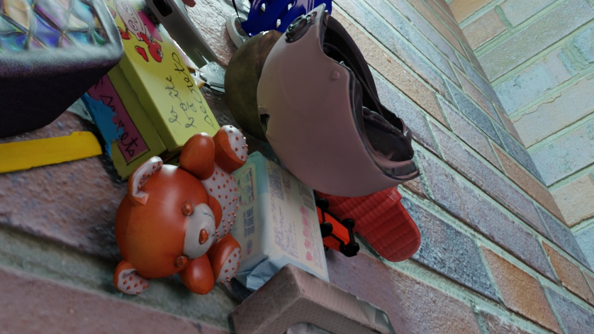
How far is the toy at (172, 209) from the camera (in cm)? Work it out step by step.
Endpoints: (195, 134), (195, 294)
Physical span: about 15.3 cm
Span in pixels = 294 - 134 = 160 px
Focal length: about 650 px
Distance from the camera = focal length * physical span / span in pixels = 650 * 15.3 / 160 = 62.2 cm
